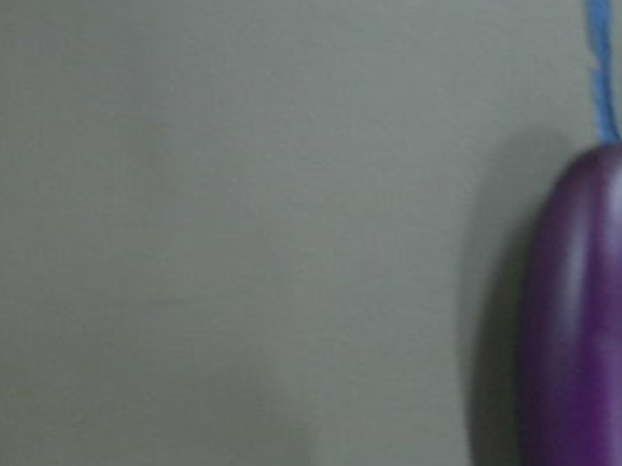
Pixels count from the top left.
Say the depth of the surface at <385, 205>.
approx. 24.9 centimeters
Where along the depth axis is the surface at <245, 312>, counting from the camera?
approx. 23.8 centimeters
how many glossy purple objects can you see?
just one
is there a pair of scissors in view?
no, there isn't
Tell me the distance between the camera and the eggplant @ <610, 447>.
approx. 21.0 centimeters
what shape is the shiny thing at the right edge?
it's long and smooth with a rounded top end.
